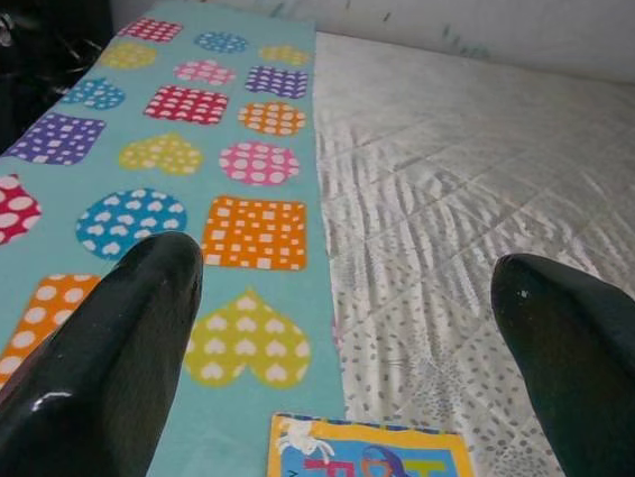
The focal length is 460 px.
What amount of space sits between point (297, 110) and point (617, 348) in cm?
85.5

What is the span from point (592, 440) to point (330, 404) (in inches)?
14.94

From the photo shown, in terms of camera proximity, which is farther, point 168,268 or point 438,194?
point 438,194

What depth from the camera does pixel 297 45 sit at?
1134 mm

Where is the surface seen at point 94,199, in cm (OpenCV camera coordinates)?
(-28.8, -5.1, 59.1)

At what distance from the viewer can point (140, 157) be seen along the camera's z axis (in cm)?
67.5

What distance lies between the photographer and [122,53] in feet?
3.049

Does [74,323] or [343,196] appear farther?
[343,196]

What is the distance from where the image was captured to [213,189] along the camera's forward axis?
647 millimetres

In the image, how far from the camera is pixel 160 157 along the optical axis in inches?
26.90

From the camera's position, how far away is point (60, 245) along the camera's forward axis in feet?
1.715

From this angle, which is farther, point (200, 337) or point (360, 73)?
point (360, 73)

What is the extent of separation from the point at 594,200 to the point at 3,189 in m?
0.919

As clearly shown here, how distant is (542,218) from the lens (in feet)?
2.411

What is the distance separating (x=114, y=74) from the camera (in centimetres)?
85.5

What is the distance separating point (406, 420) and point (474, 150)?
602 mm

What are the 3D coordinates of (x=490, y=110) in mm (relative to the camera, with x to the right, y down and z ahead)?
(401, -297, 1051)

